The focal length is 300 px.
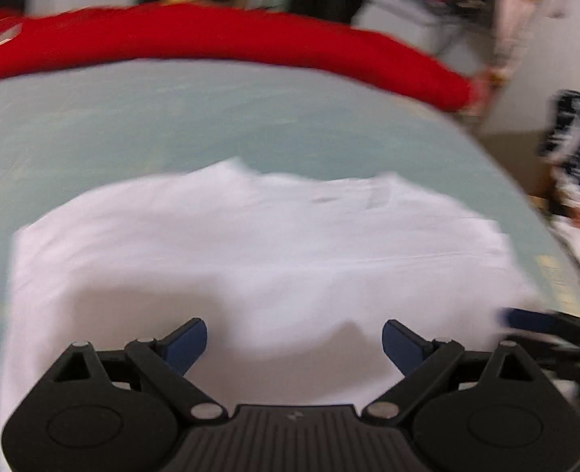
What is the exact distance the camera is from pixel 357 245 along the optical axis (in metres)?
0.24

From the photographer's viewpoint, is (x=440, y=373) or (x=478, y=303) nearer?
(x=440, y=373)

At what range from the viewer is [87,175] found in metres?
0.23

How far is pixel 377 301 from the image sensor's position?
0.20 m

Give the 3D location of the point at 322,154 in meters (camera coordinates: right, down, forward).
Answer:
(0.039, -0.098, 0.351)

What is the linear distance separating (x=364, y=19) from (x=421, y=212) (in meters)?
2.31

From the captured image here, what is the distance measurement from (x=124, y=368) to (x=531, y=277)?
44.9 cm

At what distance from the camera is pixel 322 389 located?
154mm

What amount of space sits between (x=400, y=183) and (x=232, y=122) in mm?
219

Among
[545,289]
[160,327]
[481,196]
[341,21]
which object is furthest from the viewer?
[341,21]

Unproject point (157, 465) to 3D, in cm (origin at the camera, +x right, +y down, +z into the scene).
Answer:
(-2.6, 4.4, 4.2)

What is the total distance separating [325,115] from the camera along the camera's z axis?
44.8 cm

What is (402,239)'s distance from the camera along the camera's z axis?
255mm

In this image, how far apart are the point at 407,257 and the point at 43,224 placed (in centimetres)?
30.1

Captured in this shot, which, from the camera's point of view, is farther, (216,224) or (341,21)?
(341,21)

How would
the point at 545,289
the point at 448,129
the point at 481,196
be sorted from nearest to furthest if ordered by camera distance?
1. the point at 545,289
2. the point at 481,196
3. the point at 448,129

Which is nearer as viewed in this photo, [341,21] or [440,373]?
[440,373]

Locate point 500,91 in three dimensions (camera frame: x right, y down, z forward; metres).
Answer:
(1.298, -0.924, 1.381)

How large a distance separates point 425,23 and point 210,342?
2.77 meters

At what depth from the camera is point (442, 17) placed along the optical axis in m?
1.75

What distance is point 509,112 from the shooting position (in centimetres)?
134.3

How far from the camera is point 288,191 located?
0.27 m

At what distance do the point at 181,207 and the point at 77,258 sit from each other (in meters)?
0.09
